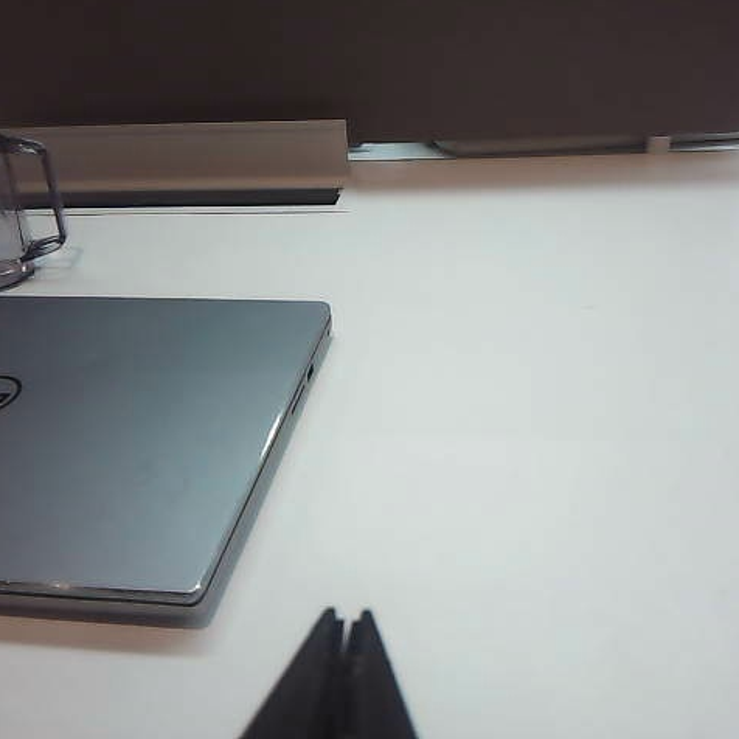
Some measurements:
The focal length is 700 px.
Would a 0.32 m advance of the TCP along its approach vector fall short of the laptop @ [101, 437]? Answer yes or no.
no
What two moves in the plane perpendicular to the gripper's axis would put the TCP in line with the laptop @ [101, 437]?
left: 0.145 m and down: 0.124 m
